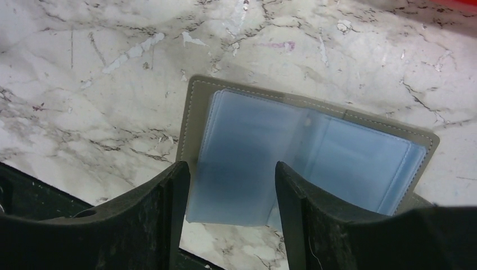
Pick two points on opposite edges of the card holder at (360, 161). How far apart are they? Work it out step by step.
True size ≈ 16.2 cm
Opposite edges: (182, 147), (407, 190)
Apparent size = √((407 - 182)² + (190 - 147)²) = 229 px
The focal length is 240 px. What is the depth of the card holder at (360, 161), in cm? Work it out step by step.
Depth = focal length · true size / apparent size = 240 · 16.2 / 229 = 17.0 cm
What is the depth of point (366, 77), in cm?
15.0
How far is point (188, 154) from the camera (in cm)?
18.8
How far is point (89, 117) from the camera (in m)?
0.204
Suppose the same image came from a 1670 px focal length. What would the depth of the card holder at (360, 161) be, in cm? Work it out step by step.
Depth = focal length · true size / apparent size = 1670 · 16.2 / 229 = 118.1 cm
